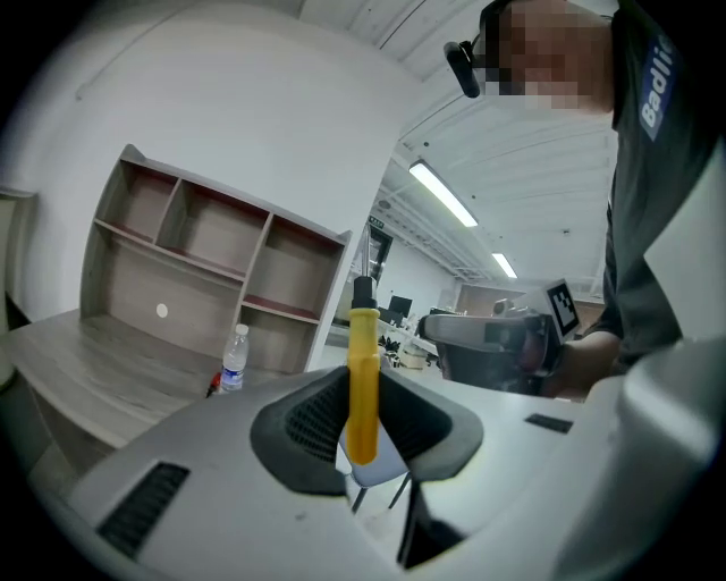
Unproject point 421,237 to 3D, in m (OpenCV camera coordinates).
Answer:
(1.308, -1.153, 3.822)

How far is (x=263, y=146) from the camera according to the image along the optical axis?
1.545 ft

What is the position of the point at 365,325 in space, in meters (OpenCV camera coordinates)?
(0.000, 0.024, 0.106)

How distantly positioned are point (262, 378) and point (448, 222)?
3375mm

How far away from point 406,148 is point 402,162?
8.64 inches

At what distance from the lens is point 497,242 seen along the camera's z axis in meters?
2.865

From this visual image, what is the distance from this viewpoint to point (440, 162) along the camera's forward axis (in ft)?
5.674

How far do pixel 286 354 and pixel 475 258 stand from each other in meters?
4.458

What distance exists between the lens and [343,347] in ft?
10.420

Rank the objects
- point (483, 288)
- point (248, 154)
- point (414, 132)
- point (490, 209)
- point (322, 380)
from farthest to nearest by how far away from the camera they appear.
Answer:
point (483, 288) → point (490, 209) → point (414, 132) → point (248, 154) → point (322, 380)

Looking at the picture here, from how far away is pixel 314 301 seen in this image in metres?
0.641

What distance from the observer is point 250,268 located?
16.23 inches

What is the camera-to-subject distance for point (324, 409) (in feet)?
0.238

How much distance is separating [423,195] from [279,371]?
280.2 cm

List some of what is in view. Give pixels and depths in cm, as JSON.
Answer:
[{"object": "screwdriver", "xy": [363, 393], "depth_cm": 9.5}]

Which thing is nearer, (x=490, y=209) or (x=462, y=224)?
(x=490, y=209)

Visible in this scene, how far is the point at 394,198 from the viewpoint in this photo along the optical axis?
2.573m

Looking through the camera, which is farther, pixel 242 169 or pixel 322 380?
pixel 242 169
